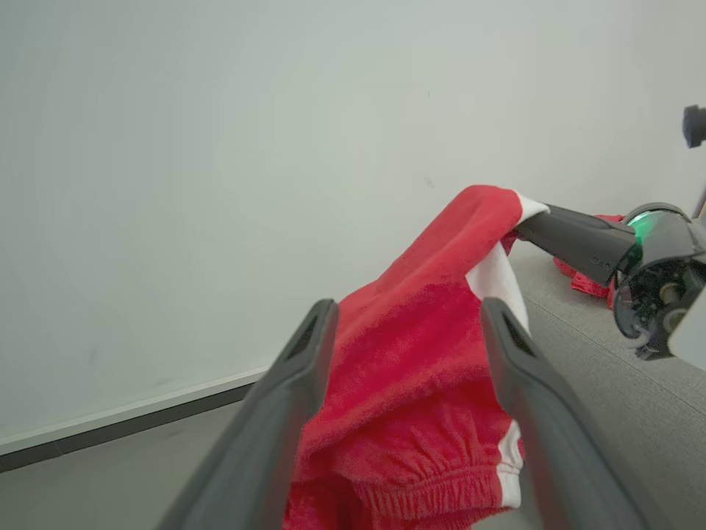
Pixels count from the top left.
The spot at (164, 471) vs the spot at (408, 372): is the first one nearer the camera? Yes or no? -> no
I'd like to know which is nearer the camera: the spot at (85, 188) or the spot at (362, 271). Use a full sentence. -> Measured from the camera, the closer of the spot at (85, 188) and the spot at (362, 271) is the spot at (85, 188).
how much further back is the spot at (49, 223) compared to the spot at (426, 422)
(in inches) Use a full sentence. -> Along the optical axis, the spot at (49, 223) is offset behind the spot at (426, 422) by 14.6 in.
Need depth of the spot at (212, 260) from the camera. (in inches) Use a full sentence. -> In camera coordinates, the spot at (212, 260) has a depth of 25.0 in.
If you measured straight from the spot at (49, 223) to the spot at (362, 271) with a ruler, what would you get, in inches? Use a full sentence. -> As the crow flies, the spot at (49, 223) to the spot at (362, 271) is 19.7 in.
